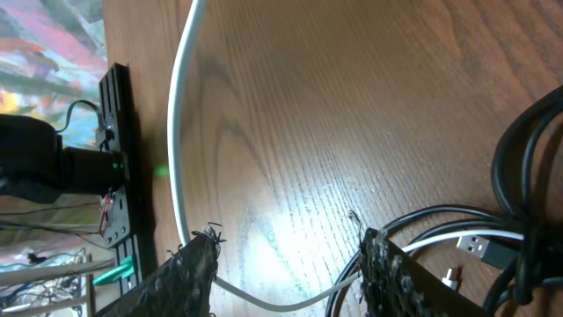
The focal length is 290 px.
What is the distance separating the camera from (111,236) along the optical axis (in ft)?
1.262

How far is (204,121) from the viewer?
352mm

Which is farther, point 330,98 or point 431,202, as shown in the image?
point 330,98

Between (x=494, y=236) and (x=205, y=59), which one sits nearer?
(x=494, y=236)

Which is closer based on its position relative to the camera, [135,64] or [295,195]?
[295,195]

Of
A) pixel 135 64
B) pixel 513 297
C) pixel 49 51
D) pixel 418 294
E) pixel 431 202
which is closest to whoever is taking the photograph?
pixel 418 294

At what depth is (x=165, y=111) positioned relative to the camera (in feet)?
1.332

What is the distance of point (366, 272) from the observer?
9.1cm

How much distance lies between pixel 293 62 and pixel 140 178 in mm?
277

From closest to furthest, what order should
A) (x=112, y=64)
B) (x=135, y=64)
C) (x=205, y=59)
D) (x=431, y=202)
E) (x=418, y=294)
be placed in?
(x=418, y=294) < (x=431, y=202) < (x=205, y=59) < (x=135, y=64) < (x=112, y=64)

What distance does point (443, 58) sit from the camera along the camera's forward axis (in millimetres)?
204

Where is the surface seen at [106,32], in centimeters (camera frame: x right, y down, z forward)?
(-36.0, -26.0, 58.9)

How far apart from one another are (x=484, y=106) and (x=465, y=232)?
84 mm

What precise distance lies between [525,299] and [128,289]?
15.57 inches

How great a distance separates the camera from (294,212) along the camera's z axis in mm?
257

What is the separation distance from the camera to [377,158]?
0.725 ft

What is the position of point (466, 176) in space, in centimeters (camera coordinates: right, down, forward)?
(12.3, 1.3, 18.5)

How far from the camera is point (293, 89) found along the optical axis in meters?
0.279

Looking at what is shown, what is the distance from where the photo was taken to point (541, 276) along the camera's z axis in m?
0.133

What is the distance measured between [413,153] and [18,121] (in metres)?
0.400

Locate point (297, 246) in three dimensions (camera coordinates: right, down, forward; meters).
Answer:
(0.017, 0.079, 0.250)

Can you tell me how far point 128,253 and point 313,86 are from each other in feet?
1.034

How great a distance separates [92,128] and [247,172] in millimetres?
1159
